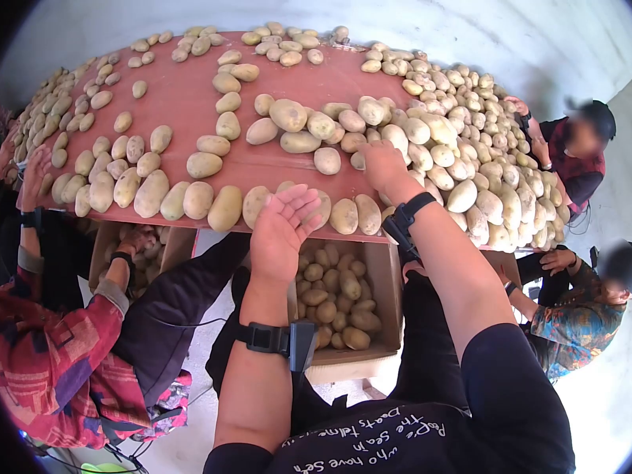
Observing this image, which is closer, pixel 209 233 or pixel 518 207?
pixel 518 207

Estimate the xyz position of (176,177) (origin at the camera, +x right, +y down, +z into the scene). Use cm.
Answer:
(-29.7, -12.3, 44.4)

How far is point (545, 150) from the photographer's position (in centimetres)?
59.9

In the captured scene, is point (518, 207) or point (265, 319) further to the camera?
point (518, 207)

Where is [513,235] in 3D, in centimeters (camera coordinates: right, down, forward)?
(53.5, 0.0, 50.1)

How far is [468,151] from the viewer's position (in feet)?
1.76

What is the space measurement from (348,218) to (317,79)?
454mm

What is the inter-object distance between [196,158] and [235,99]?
0.632 ft

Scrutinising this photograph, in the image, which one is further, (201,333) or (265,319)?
(201,333)

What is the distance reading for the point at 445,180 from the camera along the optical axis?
48.5cm

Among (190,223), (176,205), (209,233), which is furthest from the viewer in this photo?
(209,233)

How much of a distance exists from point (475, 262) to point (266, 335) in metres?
0.28

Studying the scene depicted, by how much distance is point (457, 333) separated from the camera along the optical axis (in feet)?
0.86

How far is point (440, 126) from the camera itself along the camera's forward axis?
43.6 centimetres

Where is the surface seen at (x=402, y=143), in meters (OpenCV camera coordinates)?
(0.185, -0.204, 0.477)

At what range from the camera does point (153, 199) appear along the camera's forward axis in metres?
0.38

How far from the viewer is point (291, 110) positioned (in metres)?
0.41

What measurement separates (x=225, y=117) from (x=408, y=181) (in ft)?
1.31

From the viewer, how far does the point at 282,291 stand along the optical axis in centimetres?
31.2

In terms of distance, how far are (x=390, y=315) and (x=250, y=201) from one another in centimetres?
47.4

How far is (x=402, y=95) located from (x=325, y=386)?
1.00 meters

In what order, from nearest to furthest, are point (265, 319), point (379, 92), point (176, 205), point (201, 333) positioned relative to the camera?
1. point (265, 319)
2. point (176, 205)
3. point (379, 92)
4. point (201, 333)

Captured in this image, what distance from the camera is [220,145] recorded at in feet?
1.45
